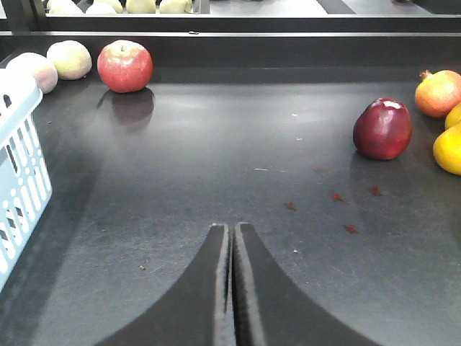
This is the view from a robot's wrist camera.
How long is a straight line from the fingertips to the basket? Answer in mm.
=> 341 mm
